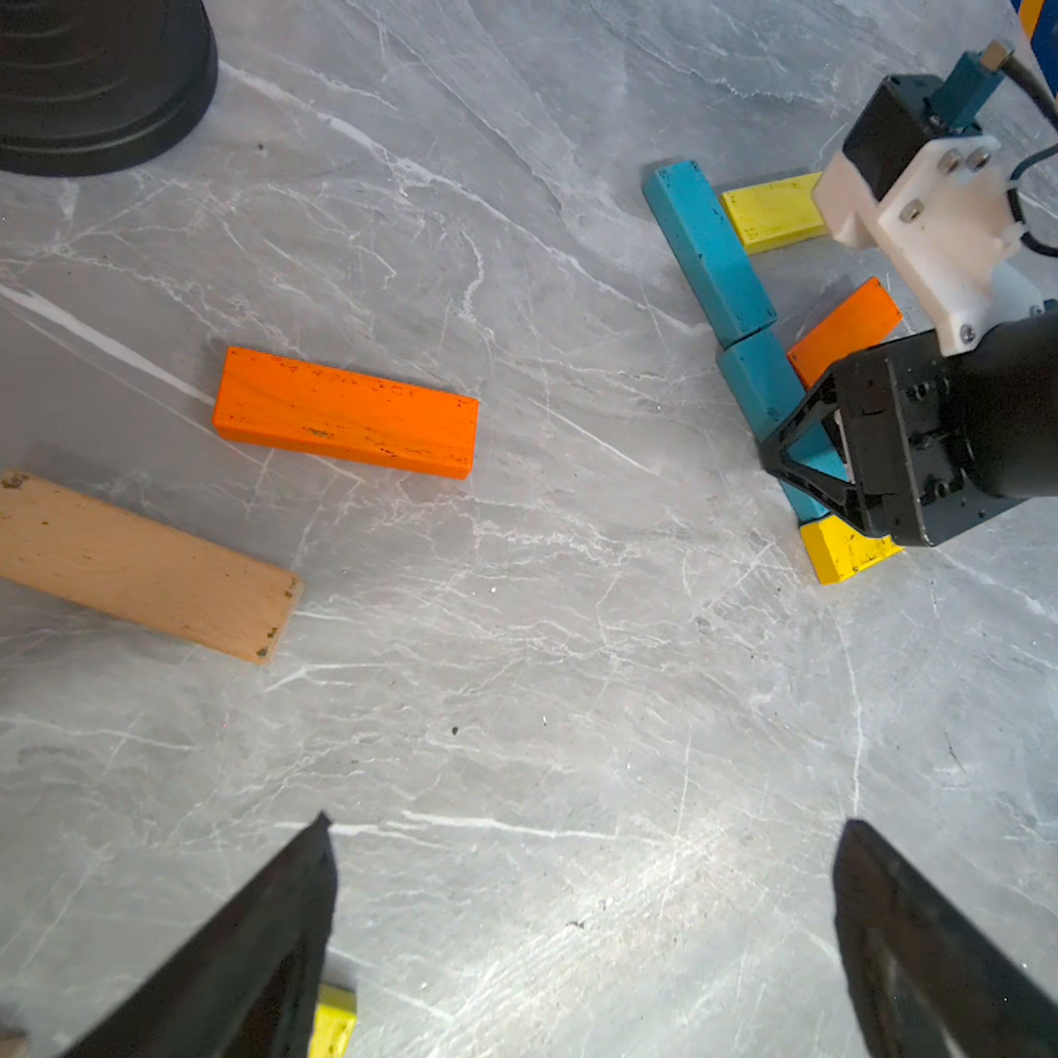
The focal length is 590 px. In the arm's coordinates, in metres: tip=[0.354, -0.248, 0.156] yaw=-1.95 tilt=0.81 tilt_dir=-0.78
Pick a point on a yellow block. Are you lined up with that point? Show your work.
Yellow block: at (771, 211)
Where the gripper would land, going straight down: (453, 761)
Offset right in the picture ≈ 0.153 m
Offset up in the picture ≈ 0.257 m
Picture right, in the arm's axes = (cos(yaw), sin(yaw)) = (cos(-1.95), sin(-1.95)) = (-0.370, -0.929)
Picture up, in the arm's axes = (-sin(yaw), cos(yaw)) = (0.929, -0.370)
Move = offset right · picture right + offset up · picture up = 0.153 · (-0.370, -0.929) + 0.257 · (0.929, -0.370) = (0.182, -0.237) m
New position = tip + move = (0.354, -0.248) + (0.182, -0.237) = (0.536, -0.485) m
Distance to move = √(0.182² + (-0.237)²) = 0.299 m
Lined up (within 0.02 m)? 0.299 ≥ 0.02, so no
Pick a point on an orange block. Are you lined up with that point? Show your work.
Orange block: at (294, 406)
Where the gripper would land, going straight down: (453, 761)
Offset right in the picture ≈ -0.064 m
Offset up in the picture ≈ 0.117 m
Picture right, in the arm's axes = (cos(yaw), sin(yaw)) = (cos(-1.95), sin(-1.95)) = (-0.370, -0.929)
Picture up, in the arm's axes = (-sin(yaw), cos(yaw)) = (0.929, -0.370)
Move = offset right · picture right + offset up · picture up = -0.064 · (-0.370, -0.929) + 0.117 · (0.929, -0.370) = (0.132, 0.016) m
New position = tip + move = (0.354, -0.248) + (0.132, 0.016) = (0.486, -0.232) m
Distance to move = √(0.132² + 0.016²) = 0.133 m
Lined up (within 0.02 m)? 0.133 ≥ 0.02, so no
